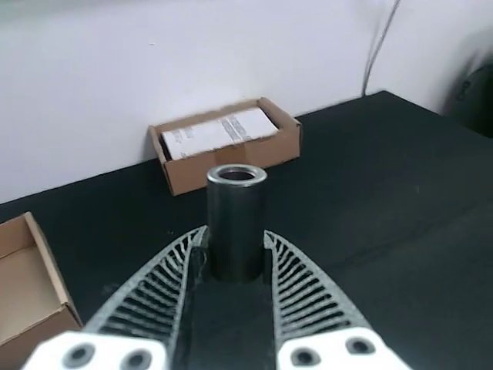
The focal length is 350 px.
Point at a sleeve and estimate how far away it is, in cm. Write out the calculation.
Pixel: (235, 224)
Edge pixels: (207, 221), (263, 224)
Size in pixels = √((263 - 207)² + (224 - 221)²) = 56 px
Real size ≈ 2.0 cm
Depth = focal length × real size / size in pixels = 350 × 2.0 / 56 = 12.5 cm
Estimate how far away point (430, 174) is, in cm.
40.5
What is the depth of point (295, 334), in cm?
8.5
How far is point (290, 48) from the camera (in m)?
0.524
